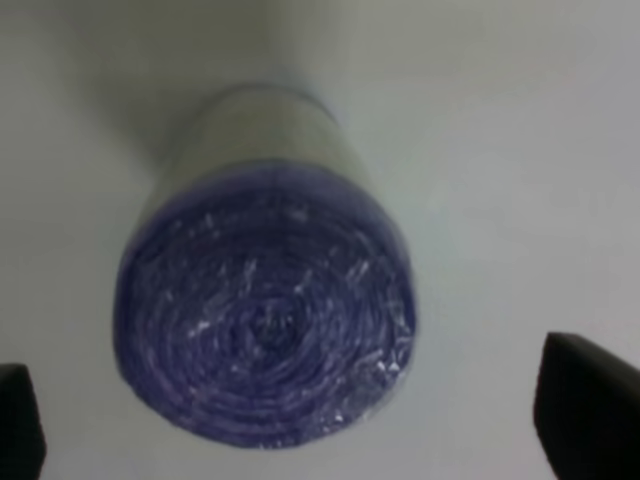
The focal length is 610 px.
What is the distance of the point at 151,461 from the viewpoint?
276 millimetres

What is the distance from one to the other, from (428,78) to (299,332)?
0.432ft

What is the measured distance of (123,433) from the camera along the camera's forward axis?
26.9 cm

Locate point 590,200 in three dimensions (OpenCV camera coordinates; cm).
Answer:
(10.5, -2.1, 24.5)

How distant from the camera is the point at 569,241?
25.1 centimetres

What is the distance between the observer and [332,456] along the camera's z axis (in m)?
0.284

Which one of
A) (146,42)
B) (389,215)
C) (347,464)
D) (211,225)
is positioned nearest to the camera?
(211,225)

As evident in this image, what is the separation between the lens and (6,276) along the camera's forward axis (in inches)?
9.31

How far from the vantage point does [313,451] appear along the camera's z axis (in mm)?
282

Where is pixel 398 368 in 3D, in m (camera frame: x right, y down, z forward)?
(0.015, 0.024, 0.127)

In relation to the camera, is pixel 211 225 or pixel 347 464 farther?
pixel 347 464

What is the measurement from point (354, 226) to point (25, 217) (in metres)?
0.162

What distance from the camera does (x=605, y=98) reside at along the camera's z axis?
229 millimetres

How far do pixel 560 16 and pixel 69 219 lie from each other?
0.191 metres

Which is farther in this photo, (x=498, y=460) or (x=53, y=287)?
(x=498, y=460)

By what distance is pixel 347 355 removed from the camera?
0.125 meters

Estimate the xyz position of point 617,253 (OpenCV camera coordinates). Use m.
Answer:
(0.120, 0.000, 0.255)

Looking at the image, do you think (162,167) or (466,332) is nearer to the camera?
(162,167)

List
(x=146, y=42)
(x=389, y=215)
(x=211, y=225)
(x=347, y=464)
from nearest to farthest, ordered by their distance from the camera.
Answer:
(x=211, y=225), (x=146, y=42), (x=389, y=215), (x=347, y=464)

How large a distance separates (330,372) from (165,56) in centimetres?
13.6

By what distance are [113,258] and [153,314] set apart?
12.8 cm

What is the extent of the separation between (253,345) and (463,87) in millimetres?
142

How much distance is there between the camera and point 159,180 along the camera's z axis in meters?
0.217
